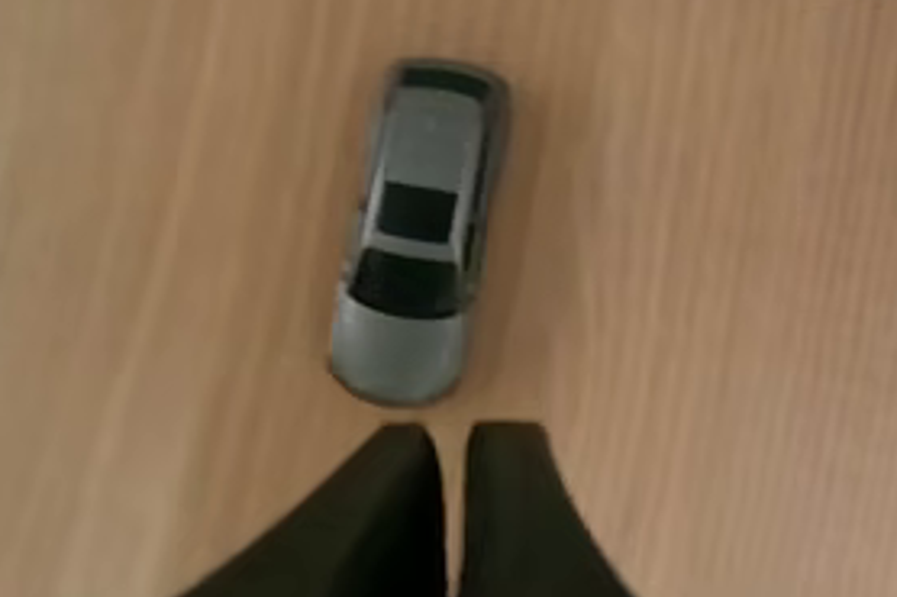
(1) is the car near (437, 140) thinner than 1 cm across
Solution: No.
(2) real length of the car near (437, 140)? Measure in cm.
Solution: 6.6 cm.
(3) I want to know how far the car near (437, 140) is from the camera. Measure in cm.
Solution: 23.5 cm.
